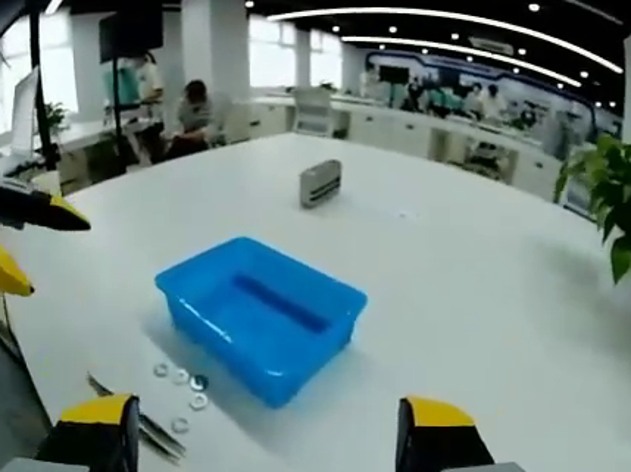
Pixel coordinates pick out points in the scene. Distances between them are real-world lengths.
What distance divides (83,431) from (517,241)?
2.193ft

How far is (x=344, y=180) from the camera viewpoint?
28.85 inches

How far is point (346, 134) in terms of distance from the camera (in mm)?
2945

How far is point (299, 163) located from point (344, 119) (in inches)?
89.49

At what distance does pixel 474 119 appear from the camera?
163.78 inches

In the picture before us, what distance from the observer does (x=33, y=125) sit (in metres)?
0.49

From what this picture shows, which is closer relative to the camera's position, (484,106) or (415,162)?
(415,162)

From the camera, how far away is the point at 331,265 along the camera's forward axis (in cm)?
40.4

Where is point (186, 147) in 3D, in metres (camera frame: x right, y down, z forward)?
(-0.906, -0.646, 2.021)

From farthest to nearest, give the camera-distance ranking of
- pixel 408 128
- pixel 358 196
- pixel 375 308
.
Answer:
pixel 408 128 > pixel 358 196 > pixel 375 308

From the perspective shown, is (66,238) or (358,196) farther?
(358,196)

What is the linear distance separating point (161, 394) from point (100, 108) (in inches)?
182.44

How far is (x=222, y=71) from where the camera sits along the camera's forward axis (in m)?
3.59

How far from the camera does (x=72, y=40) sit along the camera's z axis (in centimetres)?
255.5

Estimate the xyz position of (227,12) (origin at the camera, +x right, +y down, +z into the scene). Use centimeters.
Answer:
(-103.5, -303.3, 325.7)

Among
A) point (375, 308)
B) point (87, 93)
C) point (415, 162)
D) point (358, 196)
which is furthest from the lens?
point (87, 93)

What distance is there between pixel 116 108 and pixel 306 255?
1.77 m

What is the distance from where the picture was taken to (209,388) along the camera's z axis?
22.2 centimetres

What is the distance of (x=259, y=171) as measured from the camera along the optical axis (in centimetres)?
75.7

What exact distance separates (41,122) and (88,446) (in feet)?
3.12

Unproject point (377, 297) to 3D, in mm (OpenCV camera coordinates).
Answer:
(73, 71, 352)

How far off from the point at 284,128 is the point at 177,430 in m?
3.29
